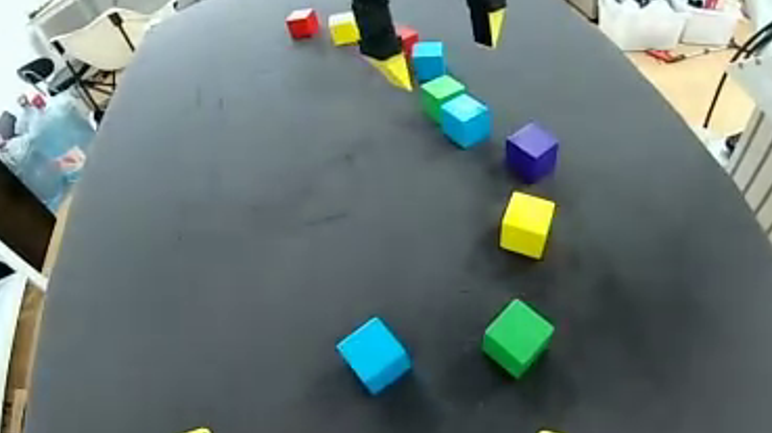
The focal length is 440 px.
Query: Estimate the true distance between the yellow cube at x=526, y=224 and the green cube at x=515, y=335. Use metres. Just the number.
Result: 0.079
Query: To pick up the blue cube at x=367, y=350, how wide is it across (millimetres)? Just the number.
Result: 32
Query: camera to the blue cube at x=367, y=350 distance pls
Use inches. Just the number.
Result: 10.1
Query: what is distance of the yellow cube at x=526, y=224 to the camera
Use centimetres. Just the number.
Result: 27.8
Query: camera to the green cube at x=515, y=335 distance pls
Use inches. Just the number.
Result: 9.6
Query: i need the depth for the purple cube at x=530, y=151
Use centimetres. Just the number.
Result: 30.8
